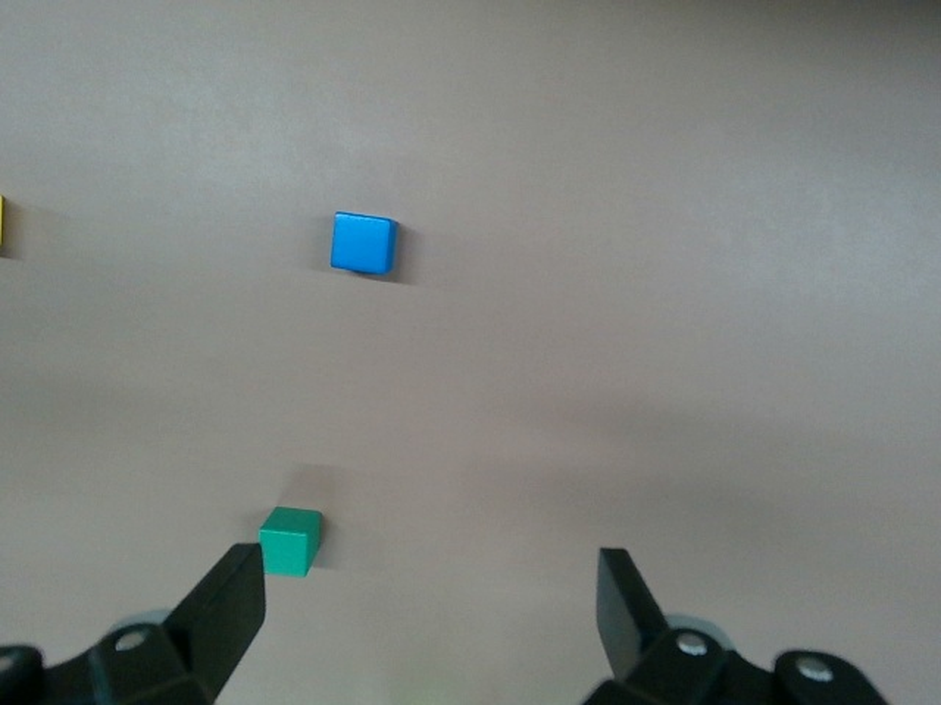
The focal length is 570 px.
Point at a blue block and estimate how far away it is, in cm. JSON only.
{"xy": [363, 238], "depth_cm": 50.9}
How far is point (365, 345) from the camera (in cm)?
57.3
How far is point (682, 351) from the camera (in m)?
0.578
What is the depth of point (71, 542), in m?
0.609
